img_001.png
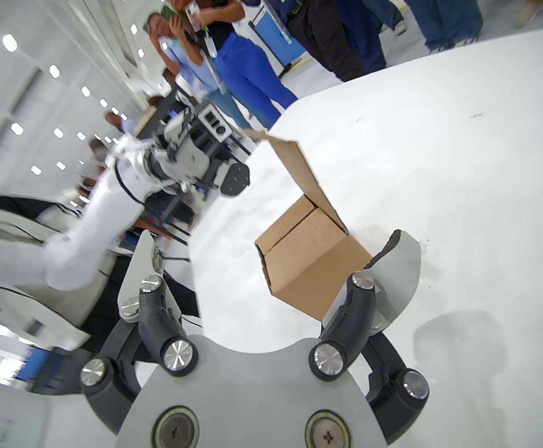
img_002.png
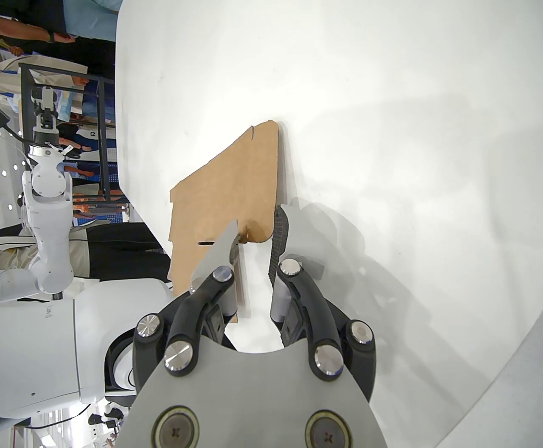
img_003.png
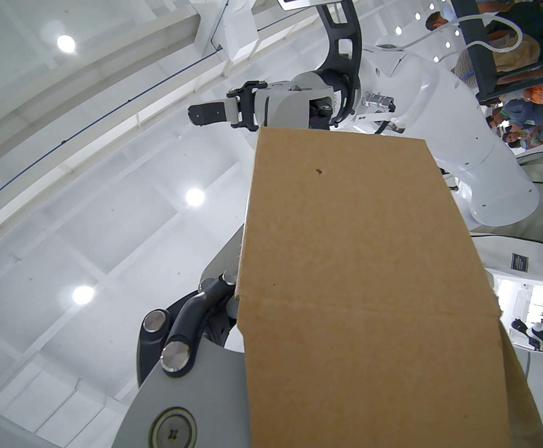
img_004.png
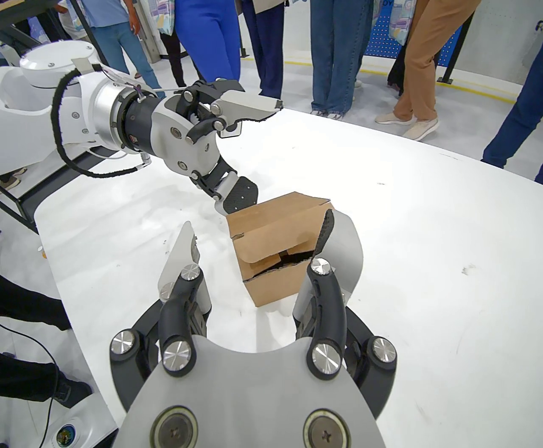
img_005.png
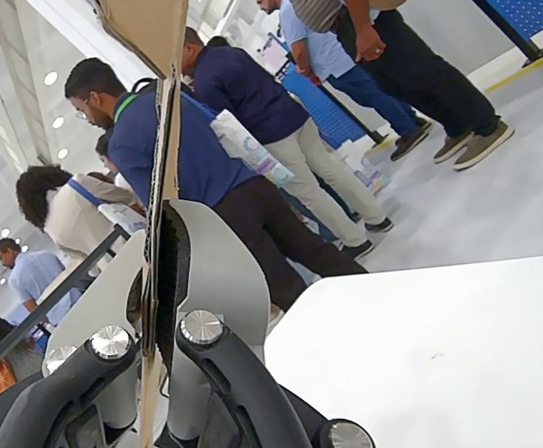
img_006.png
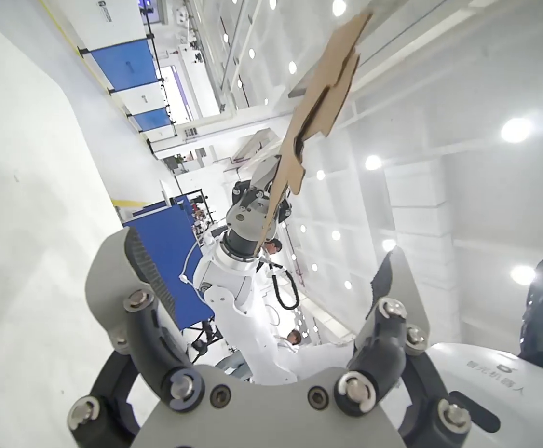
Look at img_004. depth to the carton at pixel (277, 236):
175 millimeters
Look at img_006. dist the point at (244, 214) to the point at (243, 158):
7794 millimeters
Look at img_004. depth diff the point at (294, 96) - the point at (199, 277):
1915 millimeters
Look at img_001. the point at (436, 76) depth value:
262 millimeters
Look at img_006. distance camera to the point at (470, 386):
293 millimeters
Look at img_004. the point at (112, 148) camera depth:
219 millimeters
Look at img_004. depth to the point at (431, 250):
242 millimeters
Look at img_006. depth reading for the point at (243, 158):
7746 millimeters
